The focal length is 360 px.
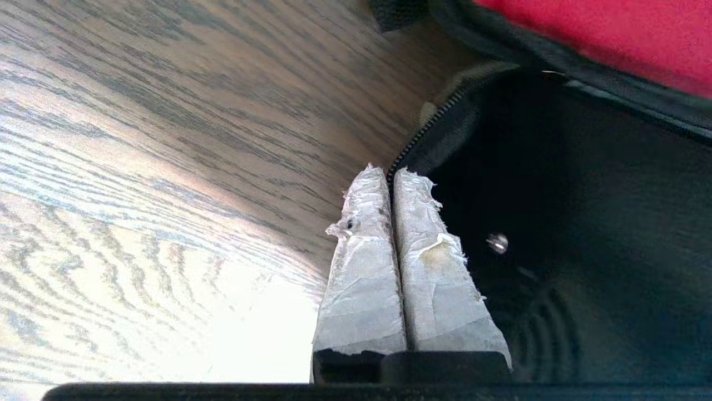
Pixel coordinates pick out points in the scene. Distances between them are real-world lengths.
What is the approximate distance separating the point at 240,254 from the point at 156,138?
80 mm

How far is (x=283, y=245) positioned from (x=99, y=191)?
97 millimetres

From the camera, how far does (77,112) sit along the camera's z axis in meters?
0.155

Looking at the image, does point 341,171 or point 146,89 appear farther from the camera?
point 341,171

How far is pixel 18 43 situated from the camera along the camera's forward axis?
0.138 m

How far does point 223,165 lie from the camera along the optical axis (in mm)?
182

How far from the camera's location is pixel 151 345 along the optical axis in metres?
0.231

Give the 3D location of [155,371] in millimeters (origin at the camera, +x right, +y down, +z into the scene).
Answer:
(-138, 115, 244)

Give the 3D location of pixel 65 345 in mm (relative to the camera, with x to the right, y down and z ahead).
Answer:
(-175, 86, 215)

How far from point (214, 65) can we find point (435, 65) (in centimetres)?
10.6

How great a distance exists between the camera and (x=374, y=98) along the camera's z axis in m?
0.184

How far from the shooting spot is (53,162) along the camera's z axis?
0.163m

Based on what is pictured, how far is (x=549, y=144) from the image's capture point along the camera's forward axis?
173mm

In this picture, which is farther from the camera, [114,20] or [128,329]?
[128,329]

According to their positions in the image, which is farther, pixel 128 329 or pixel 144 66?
pixel 128 329

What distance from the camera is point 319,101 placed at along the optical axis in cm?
17.8

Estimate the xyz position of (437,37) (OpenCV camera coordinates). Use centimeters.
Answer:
(3.9, -8.0, 17.5)

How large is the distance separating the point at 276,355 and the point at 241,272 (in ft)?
0.277

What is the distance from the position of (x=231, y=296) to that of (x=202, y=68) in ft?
0.449

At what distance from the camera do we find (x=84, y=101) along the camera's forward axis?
0.153 meters

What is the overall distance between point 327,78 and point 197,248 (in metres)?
0.119
